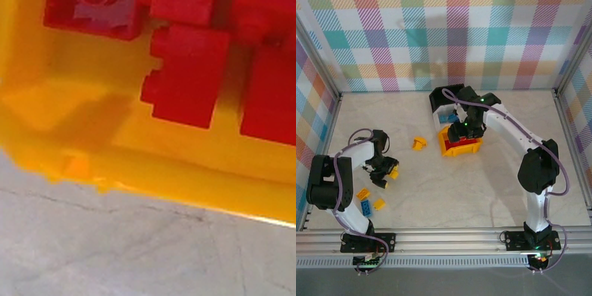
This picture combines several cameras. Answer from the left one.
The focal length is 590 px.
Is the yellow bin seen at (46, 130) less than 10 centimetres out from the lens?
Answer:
no
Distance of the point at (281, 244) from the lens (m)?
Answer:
0.238 metres
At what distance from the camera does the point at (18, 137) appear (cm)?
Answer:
16.3 centimetres
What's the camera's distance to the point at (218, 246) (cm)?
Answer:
24.2 centimetres
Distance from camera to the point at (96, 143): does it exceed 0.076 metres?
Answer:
yes
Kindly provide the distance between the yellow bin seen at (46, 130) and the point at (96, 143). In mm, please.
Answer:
16 millimetres
